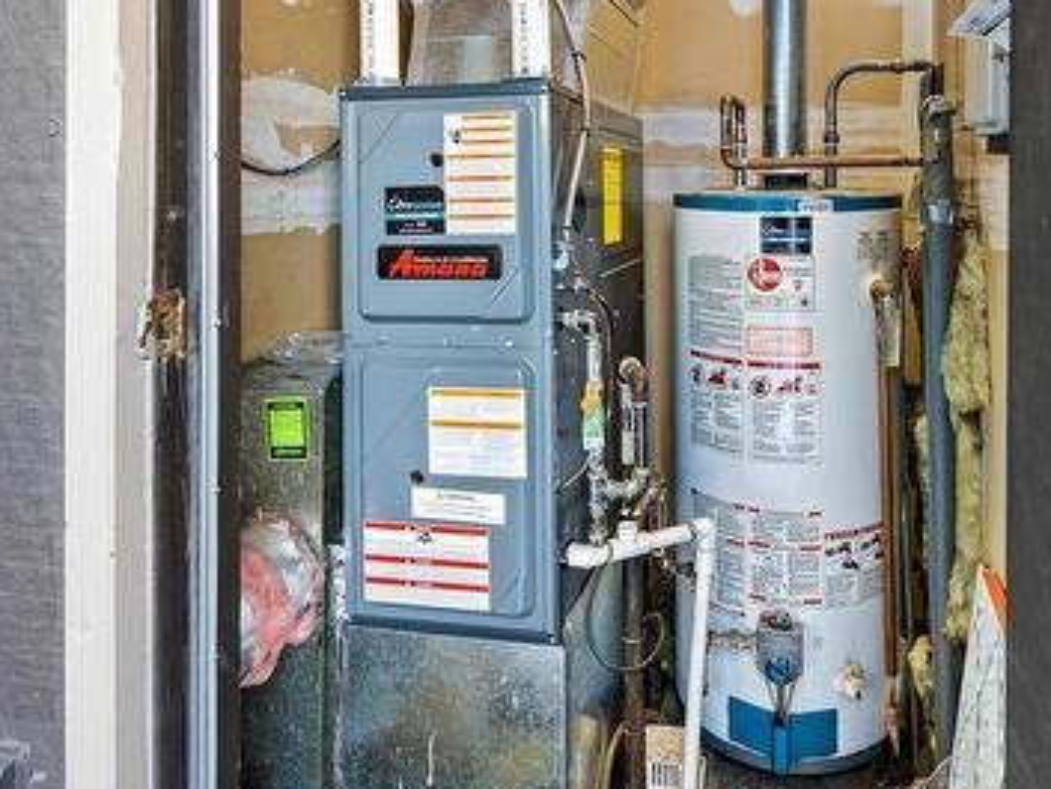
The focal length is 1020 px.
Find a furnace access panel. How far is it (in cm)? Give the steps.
Pixel: (468, 349)
Opposite edges: (457, 629), (474, 87)
Span in the image = sqrt((474 - 457)^2 + (629 - 87)^2) = 542 px
Physical span: about 101.9 cm
Distance from the camera = focal length * physical span / span in the image = 1020 * 101.9 / 542 = 191.8 cm
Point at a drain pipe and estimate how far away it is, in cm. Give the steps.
Pixel: (939, 397)
Opposite edges: (939, 69), (939, 760)
Span in the image = 760 - 69 = 691 px
Physical span: about 141.4 cm
Distance from the camera = focal length * physical span / span in the image = 1020 * 141.4 / 691 = 208.7 cm
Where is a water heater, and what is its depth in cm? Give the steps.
Pixel: (784, 465)
Opposite edges: (778, 192), (796, 769)
Span in the image = sqrt((796 - 778)^2 + (769 - 192)^2) = 577 px
Physical span: about 130.8 cm
Distance from the camera = focal length * physical span / span in the image = 1020 * 130.8 / 577 = 231.2 cm
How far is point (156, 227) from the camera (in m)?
1.01
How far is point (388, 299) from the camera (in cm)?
194.0
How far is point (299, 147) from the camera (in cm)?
217.8
